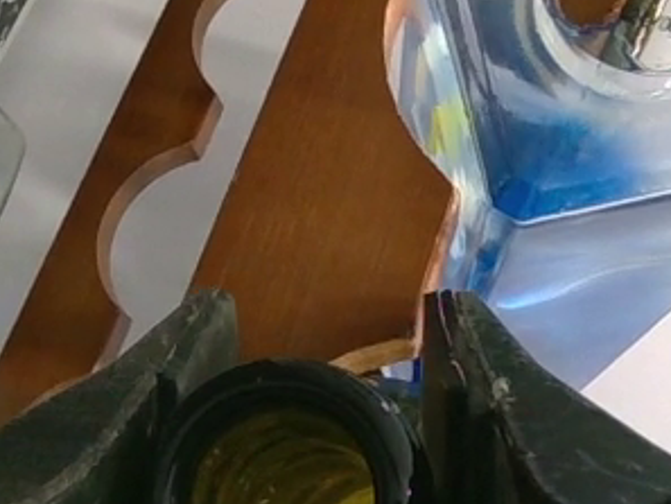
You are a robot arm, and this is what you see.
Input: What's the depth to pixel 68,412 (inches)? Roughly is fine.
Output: roughly 4in
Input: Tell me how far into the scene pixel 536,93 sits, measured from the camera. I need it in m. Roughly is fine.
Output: roughly 0.15m
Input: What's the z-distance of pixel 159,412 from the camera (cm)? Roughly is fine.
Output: roughly 10cm
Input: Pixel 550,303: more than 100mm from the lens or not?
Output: yes
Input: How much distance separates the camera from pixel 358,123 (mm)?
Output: roughly 166mm
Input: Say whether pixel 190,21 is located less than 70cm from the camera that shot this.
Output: yes
